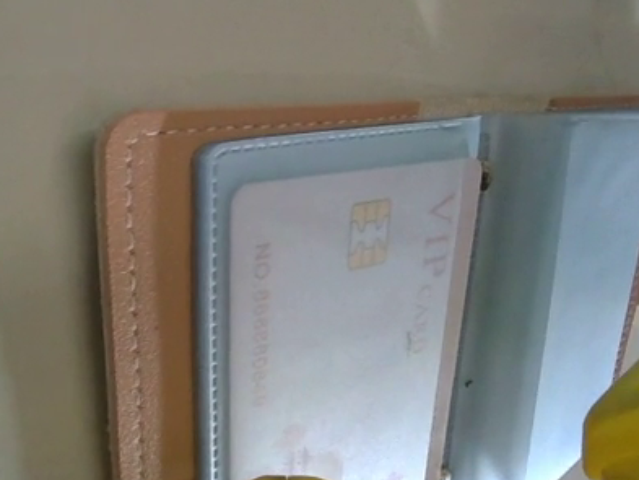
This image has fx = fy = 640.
**Question:** What's the distance between the pale pinkish-white credit card near (342, 322) and the spot at (493, 261) (centimeters)? Roughly is fine. Answer in JSON.
**Answer:** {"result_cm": 5}

**Question:** Which object, the spot at (360, 173) or the spot at (493, 261), has more distance to the camera? Answer in JSON.
**Answer:** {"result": "spot at (493, 261)"}

**Question:** How far away does the pale pinkish-white credit card near (342, 322) sit from the point where this was shot (centimeters)? Roughly is fine. Answer in JSON.
**Answer:** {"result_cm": 11}

**Question:** How much distance separates the camera from the spot at (301, 412) (centimeters)? Roughly is fine. Answer in JSON.
**Answer:** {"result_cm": 10}

**Question:** How far off is the spot at (220, 85) from whoever took this picture (centimeters)? Roughly is fine. Answer in JSON.
**Answer:** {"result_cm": 9}

